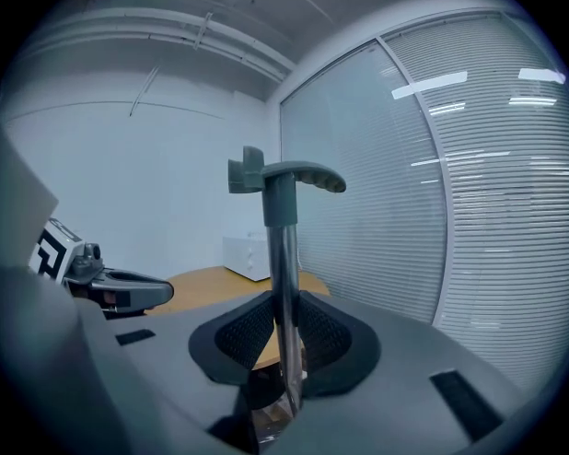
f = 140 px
Estimate the distance between the camera and the spot at pixel (402, 246). (in centimeters) Return JSON. Answer: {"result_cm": 46.8}
What depth does the camera see the spot at pixel (400, 136) at? (in centimeters) Return JSON. Answer: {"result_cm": 43.8}
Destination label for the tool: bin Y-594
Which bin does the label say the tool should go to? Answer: The tool should go to bin Y-594.
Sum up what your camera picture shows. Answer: It shows a gripper's-eye view of an upright metal tool with a grey-green handle, in a white room with a wooden-topped table and glass panels with blinds.
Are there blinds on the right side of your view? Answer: Yes, there are blinds behind the glass panels on the right.
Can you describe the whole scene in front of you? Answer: In the middle, a metal shaft topped with a grey-green curved handle stands upright between two black gripper pads. Behind it is a wooden-topped table with a white box-like object on it, and another device with a black-and-white marker is at the left. The room has plain white walls, exposed pipes near the ceiling and large glass panels with blinds on the right.
